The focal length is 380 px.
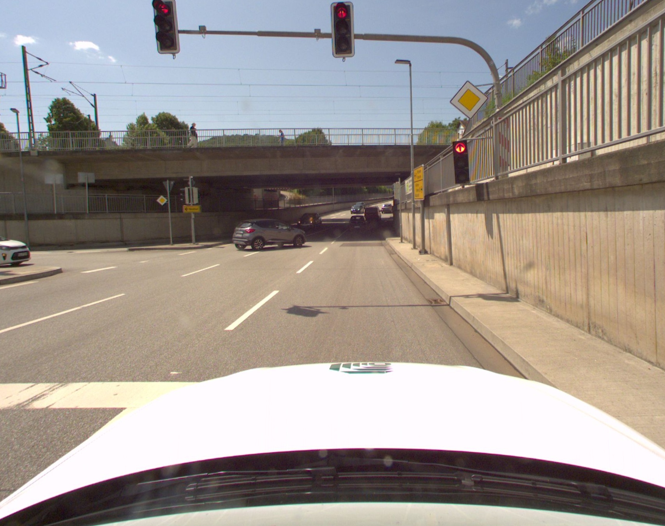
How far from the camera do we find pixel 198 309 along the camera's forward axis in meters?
6.91

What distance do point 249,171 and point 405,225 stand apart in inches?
511

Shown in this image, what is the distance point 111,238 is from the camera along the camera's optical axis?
26.7 metres

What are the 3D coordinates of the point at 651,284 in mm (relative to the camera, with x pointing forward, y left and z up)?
(3274, -2884, -189)

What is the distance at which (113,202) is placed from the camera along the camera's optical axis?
3177 centimetres

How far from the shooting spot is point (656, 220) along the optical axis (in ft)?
10.2

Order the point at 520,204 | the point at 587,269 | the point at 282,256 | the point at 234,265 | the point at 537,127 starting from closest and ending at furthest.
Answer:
the point at 587,269 → the point at 537,127 → the point at 520,204 → the point at 234,265 → the point at 282,256

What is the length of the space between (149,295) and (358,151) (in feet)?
68.2

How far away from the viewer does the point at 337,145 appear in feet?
84.6

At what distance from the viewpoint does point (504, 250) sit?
672 cm

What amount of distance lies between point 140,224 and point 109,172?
4238 mm

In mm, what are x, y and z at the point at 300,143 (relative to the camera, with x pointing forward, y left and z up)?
(28903, 2478, 9227)

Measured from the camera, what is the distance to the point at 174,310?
22.4 ft

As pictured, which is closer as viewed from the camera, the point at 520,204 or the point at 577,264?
the point at 577,264

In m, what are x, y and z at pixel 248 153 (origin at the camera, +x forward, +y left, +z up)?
(26.10, 5.86, 7.58)

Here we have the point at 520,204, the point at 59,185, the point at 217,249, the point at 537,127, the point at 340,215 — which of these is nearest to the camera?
the point at 537,127

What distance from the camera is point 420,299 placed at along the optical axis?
7321 millimetres

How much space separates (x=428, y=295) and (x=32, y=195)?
30.0m

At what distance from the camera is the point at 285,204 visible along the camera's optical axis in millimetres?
50097

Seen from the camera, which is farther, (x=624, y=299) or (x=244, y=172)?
(x=244, y=172)

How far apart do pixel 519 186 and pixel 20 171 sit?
106 ft

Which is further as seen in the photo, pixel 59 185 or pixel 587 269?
pixel 59 185

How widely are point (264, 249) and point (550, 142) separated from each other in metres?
16.3
